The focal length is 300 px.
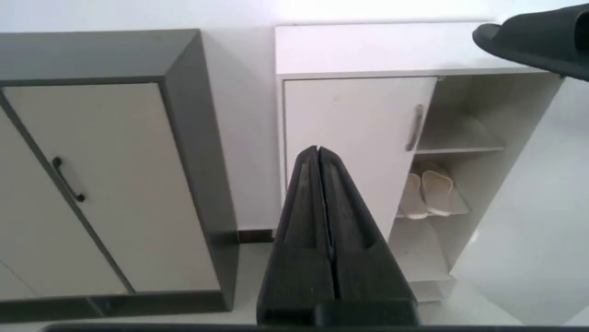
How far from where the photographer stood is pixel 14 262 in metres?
0.709

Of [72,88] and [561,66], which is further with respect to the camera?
[72,88]

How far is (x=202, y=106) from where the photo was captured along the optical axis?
0.665 meters

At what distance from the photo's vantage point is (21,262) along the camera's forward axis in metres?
0.710

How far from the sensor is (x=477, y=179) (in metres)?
0.734

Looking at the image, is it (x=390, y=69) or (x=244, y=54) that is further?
(x=244, y=54)

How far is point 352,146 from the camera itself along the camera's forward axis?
1.791 feet

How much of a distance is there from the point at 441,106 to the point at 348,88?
0.423m

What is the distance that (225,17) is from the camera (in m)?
0.640

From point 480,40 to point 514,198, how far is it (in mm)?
399

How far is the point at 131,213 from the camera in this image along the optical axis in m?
0.627

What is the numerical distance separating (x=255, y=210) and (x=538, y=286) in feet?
2.557

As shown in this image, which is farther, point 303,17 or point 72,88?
point 303,17

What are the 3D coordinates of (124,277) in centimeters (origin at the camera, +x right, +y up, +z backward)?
(-43.4, -27.2, -77.3)

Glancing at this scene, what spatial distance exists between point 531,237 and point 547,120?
0.268 m

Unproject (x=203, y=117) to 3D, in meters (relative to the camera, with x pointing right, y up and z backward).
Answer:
(-0.199, 0.120, -0.672)

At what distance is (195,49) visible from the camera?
617 millimetres
